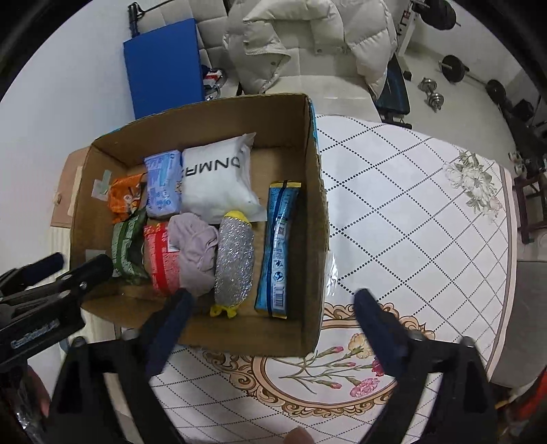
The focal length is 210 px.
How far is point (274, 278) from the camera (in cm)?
24.2
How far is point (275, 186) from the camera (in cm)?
27.1
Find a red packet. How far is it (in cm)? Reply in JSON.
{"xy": [161, 260], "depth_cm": 24.9}
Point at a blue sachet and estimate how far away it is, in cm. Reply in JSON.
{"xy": [279, 246], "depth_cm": 24.9}
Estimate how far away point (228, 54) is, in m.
0.527
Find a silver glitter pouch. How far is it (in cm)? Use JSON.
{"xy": [234, 263], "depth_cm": 23.1}
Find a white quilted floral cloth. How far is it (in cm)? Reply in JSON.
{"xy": [410, 222], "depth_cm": 26.2}
